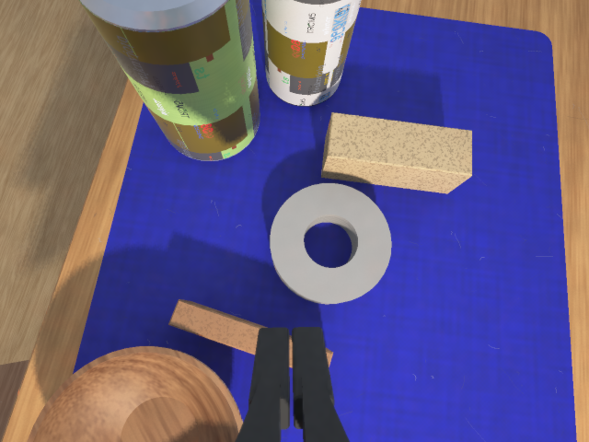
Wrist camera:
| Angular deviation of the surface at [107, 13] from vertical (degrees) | 45 |
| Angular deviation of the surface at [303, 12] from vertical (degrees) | 0 |
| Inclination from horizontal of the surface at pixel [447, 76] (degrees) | 0 |
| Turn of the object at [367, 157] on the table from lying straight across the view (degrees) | 7 |
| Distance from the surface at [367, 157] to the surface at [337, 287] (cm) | 7.7 |
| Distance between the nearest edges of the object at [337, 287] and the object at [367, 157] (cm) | 1.0 |
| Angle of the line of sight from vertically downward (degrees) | 15 |
